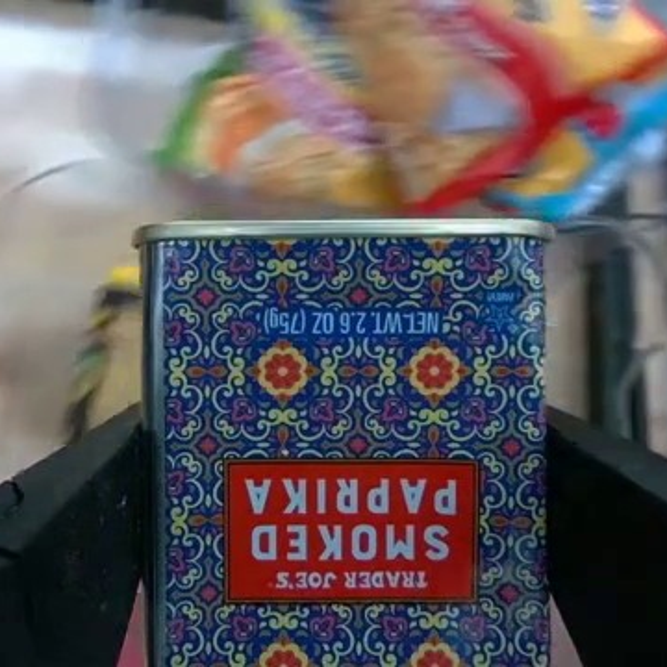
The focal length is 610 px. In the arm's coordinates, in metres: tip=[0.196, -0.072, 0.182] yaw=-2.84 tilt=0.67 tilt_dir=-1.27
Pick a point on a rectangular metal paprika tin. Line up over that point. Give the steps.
Rectangular metal paprika tin: at (343, 436)
Spot straight below the gripper: (345, 434)
Error right in the picture ≈ -0.002 m
Error up in the picture ≈ -0.003 m
Picture right, in the arm's axes = (cos(yaw), sin(yaw)) = (cos(-2.84), sin(-2.84)) = (-0.955, -0.297)
Picture up, in the arm's axes = (-sin(yaw), cos(yaw)) = (0.297, -0.955)
Move = error right × picture right + error up × picture up = -0.002 × (-0.955, -0.297) + (-0.003) × (0.297, -0.955) = (0.001, 0.003) m
Target = tip + move = (0.196, -0.072) + (0.001, 0.003) = (0.197, -0.069) m
Length of the move = √(0.001² + 0.003²) = 0.003 m
Lined up before moving (within 0.02 m)? 0.003 < 0.02, so yes
